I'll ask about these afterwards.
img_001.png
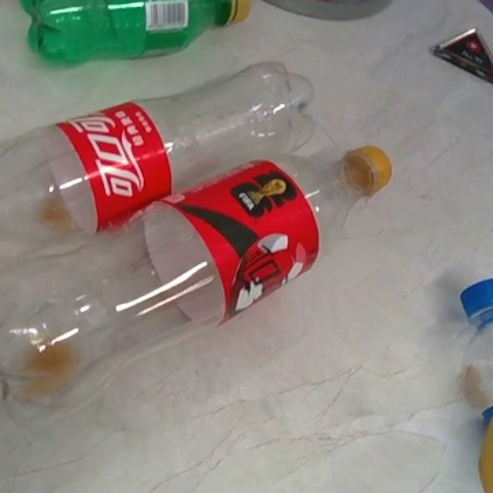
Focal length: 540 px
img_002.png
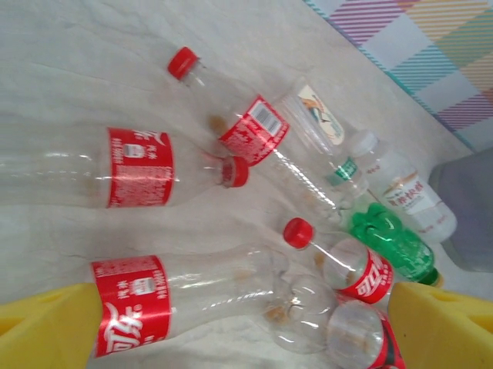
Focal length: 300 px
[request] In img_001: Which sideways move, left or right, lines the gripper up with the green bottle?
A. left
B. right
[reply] A. left
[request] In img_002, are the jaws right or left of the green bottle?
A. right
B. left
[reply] B. left
